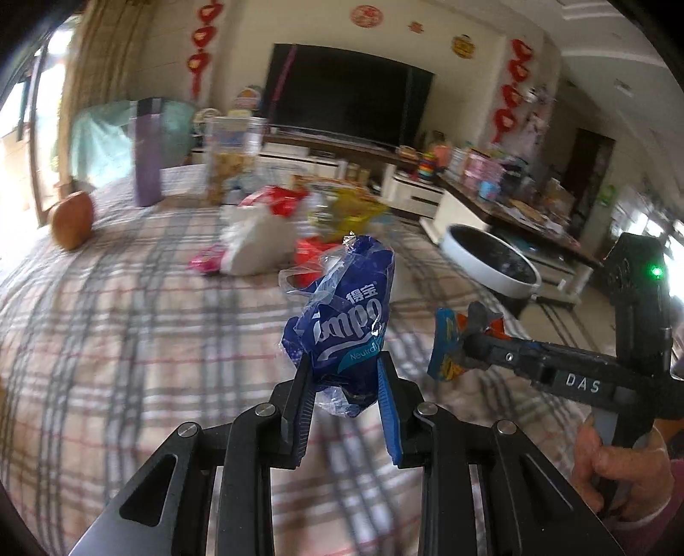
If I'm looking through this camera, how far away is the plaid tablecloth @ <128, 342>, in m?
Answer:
0.175 metres
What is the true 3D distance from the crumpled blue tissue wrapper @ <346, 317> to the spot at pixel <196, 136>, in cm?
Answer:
215.8 centimetres
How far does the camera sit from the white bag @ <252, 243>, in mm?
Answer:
259 millimetres
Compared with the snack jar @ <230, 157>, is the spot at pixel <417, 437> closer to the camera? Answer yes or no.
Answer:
Yes
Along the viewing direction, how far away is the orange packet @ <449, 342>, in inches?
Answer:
7.5 inches
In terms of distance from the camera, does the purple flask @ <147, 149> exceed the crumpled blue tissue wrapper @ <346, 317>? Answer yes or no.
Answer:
Yes
